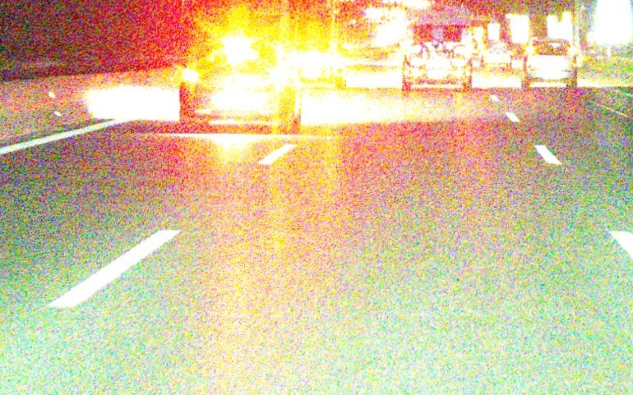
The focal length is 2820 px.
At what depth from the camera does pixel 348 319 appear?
1506 cm

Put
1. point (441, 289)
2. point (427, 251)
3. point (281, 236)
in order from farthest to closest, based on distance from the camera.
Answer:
point (281, 236), point (427, 251), point (441, 289)

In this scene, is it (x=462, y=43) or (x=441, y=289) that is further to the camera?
(x=462, y=43)

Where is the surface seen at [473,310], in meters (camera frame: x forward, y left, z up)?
(15.59, -0.87, -0.62)

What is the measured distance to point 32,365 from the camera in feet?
42.5

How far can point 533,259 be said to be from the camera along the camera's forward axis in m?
19.3

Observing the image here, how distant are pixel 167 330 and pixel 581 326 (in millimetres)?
2143

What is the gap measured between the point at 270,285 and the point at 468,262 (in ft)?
7.00

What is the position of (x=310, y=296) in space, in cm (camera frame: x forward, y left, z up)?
(1638, 3, -57)

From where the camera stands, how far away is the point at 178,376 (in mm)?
12573

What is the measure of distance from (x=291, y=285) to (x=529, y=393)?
5.15 m

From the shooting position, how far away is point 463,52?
79090mm

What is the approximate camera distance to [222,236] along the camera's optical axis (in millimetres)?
21062

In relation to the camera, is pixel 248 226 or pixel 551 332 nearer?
pixel 551 332

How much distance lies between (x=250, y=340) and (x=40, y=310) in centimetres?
187

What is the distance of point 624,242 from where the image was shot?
20528 mm

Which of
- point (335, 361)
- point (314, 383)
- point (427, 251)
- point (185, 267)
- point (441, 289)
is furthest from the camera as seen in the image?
point (427, 251)

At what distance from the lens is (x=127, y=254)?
750 inches

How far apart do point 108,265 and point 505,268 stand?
102 inches

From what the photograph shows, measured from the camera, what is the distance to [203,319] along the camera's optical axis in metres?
15.0

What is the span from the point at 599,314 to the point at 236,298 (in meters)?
2.24

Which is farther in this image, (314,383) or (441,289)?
(441,289)

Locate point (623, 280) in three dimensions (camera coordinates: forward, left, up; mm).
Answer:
(17462, -1906, -517)
